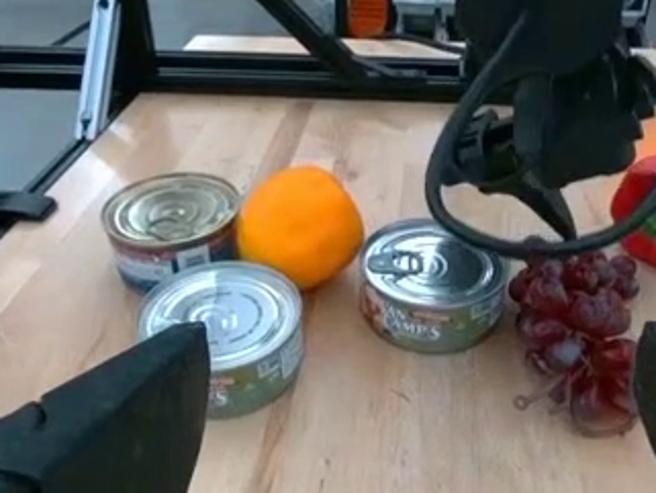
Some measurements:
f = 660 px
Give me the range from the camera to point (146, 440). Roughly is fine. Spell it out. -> eight centimetres
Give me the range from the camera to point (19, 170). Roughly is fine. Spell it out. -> two hundred twenty-eight centimetres
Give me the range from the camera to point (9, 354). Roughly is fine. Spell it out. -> thirty-seven centimetres
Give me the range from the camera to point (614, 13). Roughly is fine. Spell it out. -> twenty-five centimetres
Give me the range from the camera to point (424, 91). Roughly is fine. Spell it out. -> sixty-three centimetres
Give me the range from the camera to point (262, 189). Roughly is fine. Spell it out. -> forty centimetres
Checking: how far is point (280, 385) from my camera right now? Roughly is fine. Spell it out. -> thirty-four centimetres
